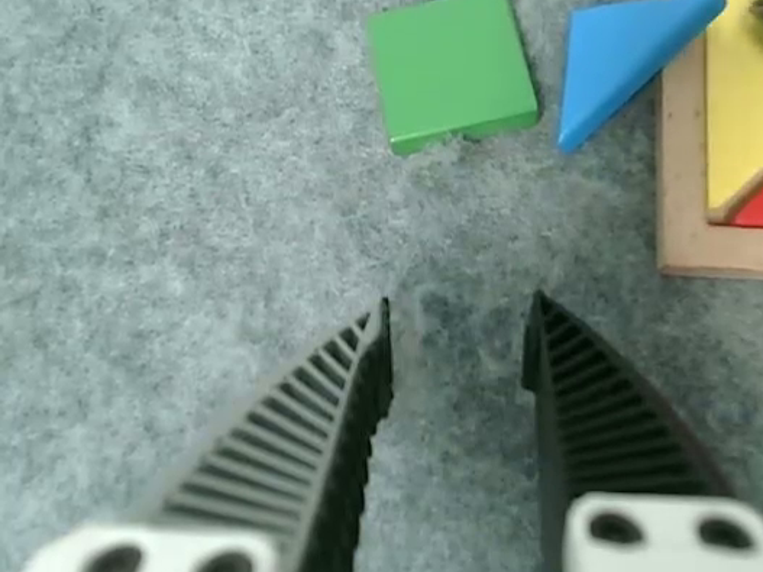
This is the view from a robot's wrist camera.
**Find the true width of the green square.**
3.5 centimetres

